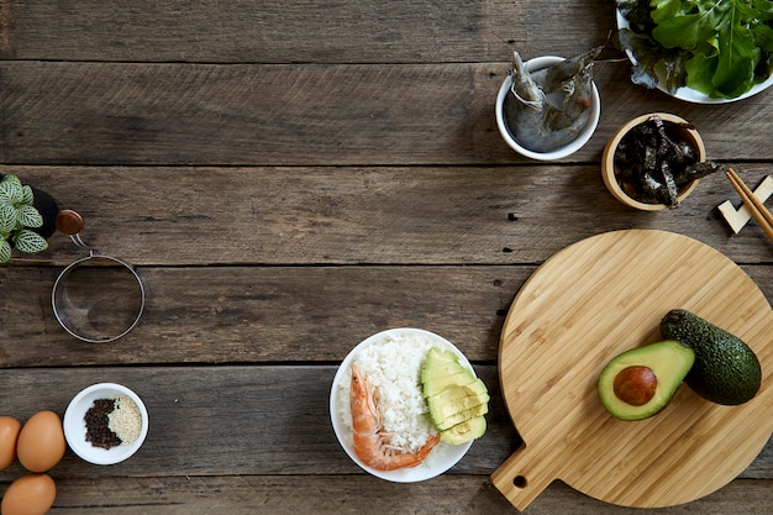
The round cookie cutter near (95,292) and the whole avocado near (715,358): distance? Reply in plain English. I get 56.7 cm.
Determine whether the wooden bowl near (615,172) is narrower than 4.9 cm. No.
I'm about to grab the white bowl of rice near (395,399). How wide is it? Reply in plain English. It measures about 13.5 cm.
